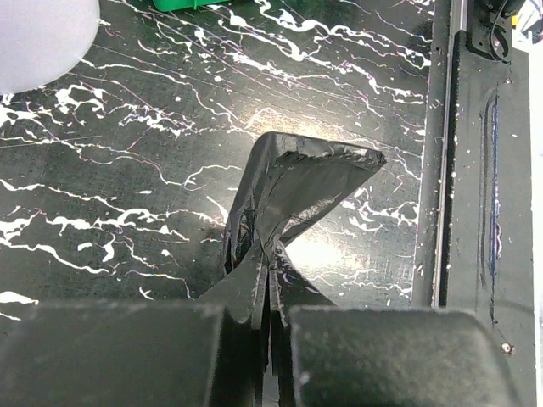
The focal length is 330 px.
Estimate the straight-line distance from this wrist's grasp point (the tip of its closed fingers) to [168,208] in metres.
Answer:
0.188

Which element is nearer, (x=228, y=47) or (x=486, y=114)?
(x=228, y=47)

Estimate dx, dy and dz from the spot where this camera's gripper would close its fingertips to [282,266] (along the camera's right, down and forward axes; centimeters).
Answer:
(0.5, 0.1, -3.9)

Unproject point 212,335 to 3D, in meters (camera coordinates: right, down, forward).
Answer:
(-0.008, 0.016, 0.041)

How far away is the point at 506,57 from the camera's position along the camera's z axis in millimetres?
462

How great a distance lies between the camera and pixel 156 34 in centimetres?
34.5

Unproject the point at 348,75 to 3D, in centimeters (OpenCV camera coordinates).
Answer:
(9.1, -15.9, 39.7)

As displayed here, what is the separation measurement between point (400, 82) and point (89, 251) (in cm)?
39.7

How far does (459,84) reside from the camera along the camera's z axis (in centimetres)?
43.9

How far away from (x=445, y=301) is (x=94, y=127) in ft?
1.330

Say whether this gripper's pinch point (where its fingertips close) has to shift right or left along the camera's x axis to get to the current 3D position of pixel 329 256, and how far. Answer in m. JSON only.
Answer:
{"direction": "right", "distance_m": 0.060}

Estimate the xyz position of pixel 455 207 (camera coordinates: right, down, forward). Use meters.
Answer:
(0.219, 0.001, 0.394)

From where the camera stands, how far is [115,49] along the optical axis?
1.083 feet

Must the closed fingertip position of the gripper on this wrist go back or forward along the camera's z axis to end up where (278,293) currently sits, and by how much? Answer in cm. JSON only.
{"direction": "back", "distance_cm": 6.1}

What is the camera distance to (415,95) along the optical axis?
0.417 meters

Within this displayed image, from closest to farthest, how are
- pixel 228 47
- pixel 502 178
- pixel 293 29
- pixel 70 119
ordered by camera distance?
pixel 70 119 < pixel 228 47 < pixel 293 29 < pixel 502 178

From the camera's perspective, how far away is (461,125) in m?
0.425

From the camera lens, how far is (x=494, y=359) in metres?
0.030

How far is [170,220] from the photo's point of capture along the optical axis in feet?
1.011

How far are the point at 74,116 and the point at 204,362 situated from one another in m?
0.336

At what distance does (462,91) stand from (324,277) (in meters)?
0.320

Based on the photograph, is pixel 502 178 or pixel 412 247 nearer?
pixel 412 247

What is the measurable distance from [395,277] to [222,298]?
312 millimetres

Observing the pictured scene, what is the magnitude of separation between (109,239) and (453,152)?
40.3cm

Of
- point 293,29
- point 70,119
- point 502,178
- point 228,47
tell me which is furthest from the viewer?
point 502,178

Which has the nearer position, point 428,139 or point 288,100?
point 288,100

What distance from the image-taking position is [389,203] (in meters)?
0.373
